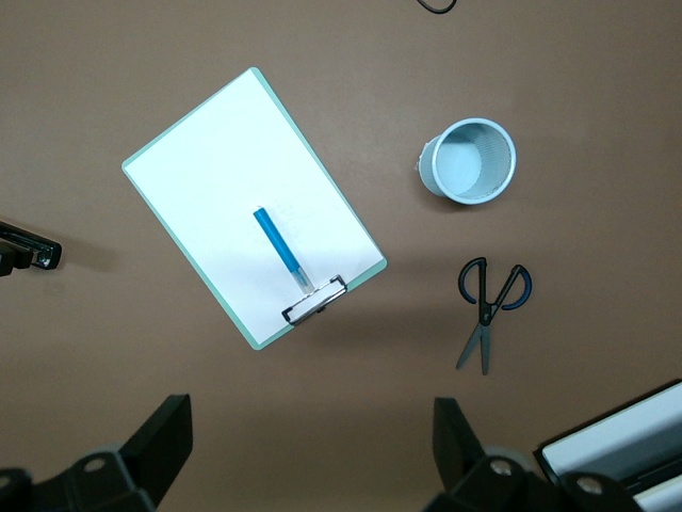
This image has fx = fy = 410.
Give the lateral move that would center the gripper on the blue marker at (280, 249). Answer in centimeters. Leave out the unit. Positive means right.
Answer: -6.7
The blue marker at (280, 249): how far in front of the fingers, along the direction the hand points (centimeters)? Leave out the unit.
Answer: 37.8
